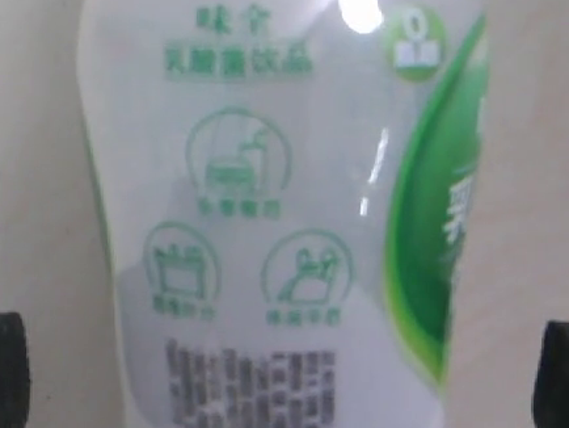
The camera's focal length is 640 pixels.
### What distance is the point at column 139, row 145 from the camera at, in millimetres?
roughly 80 millimeters

### The point at column 449, row 271 closer than 130 millimeters to the lens? (yes/no)
yes

### please estimate depth for the point at column 560, row 149
Measure in millimetres.
roughly 140 millimeters

### Please tell me the depth of the point at column 407, row 114 as seen from the camera. Measure in millimetres.
roughly 78 millimeters

